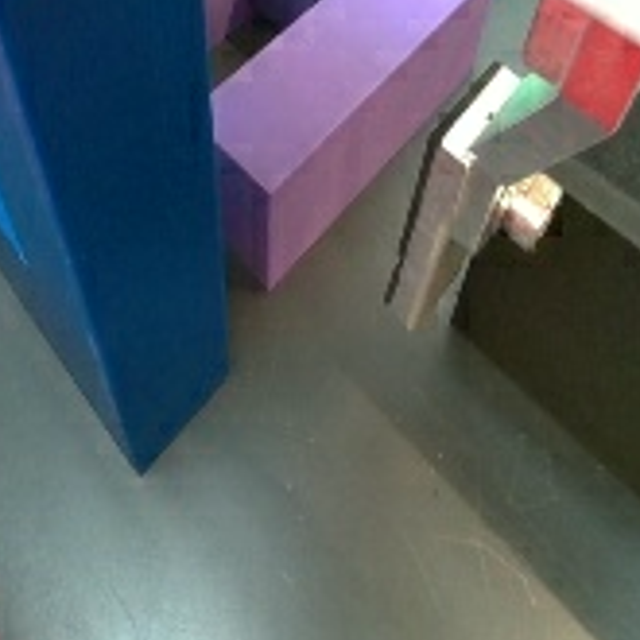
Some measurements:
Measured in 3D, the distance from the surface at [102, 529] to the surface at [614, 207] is 15.2 centimeters.
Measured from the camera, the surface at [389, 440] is 15.2 centimeters away.
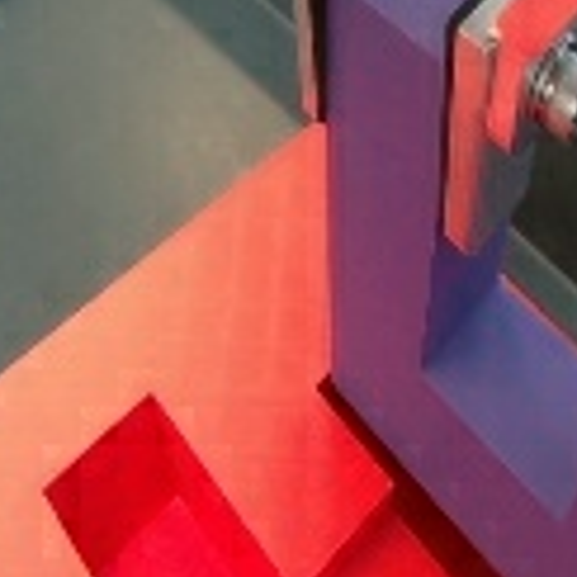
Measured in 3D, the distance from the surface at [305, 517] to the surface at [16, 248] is 17.5 centimeters.
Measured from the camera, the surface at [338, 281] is 17.9 centimeters away.
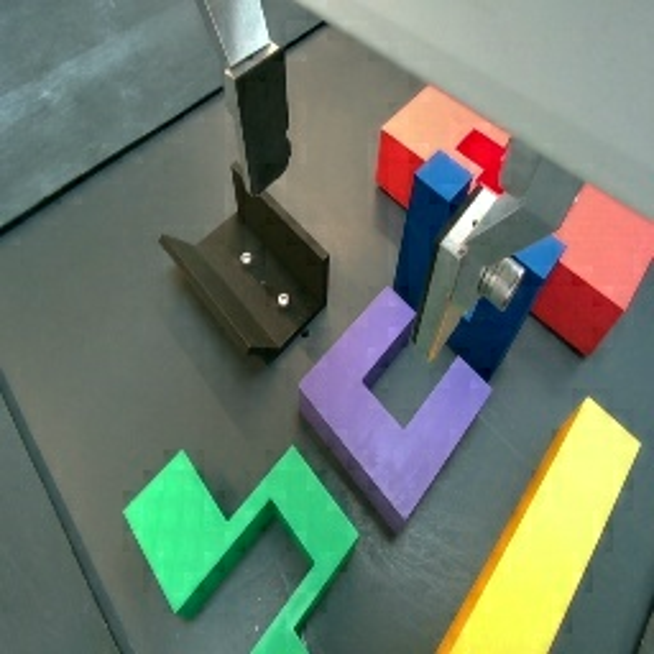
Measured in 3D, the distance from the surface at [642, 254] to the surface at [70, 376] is 46.2 centimeters.
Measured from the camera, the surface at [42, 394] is 31.5 centimeters away.
